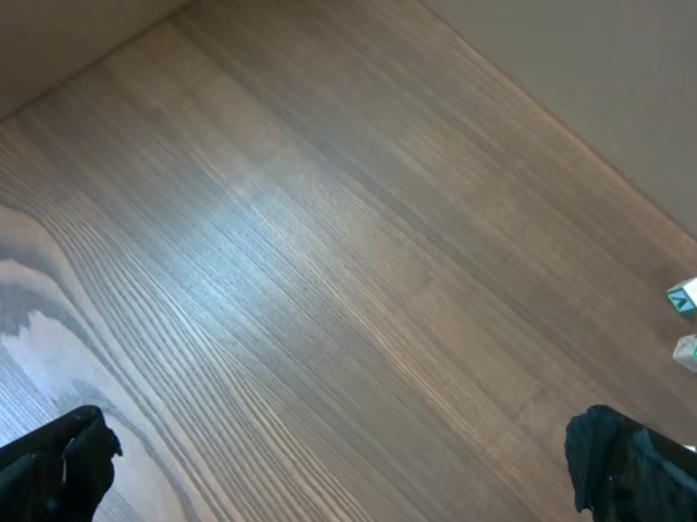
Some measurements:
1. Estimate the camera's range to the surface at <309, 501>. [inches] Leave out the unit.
18.2
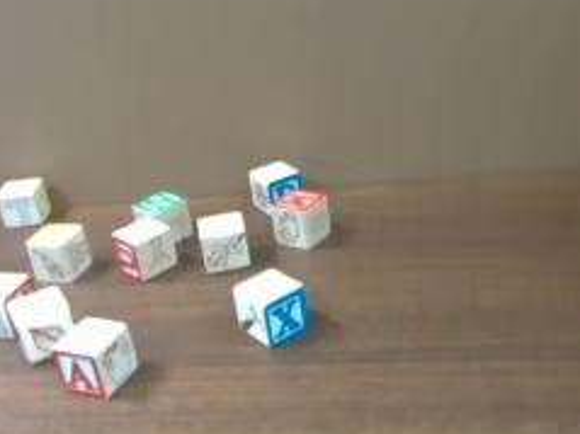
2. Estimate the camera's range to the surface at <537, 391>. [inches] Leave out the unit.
15.2
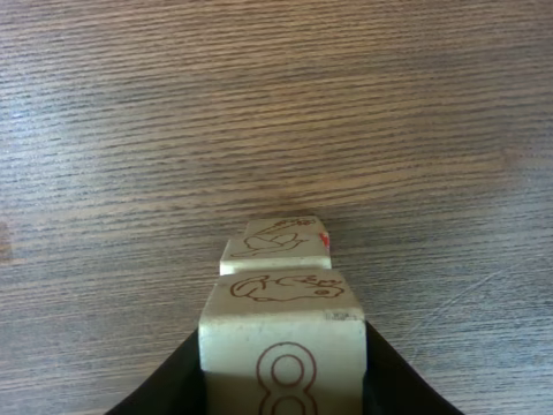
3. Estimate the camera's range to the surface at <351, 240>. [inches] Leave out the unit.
6.4
